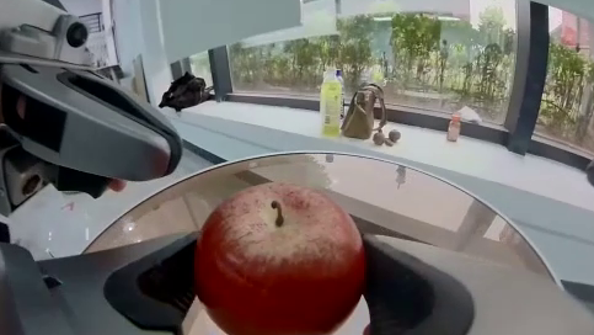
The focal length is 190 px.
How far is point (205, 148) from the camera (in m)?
1.418
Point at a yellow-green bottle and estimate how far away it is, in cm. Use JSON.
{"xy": [331, 94], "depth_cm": 61.7}
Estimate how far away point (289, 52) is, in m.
1.138
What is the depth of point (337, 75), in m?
0.658
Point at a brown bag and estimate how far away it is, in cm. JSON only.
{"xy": [358, 121], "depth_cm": 60.3}
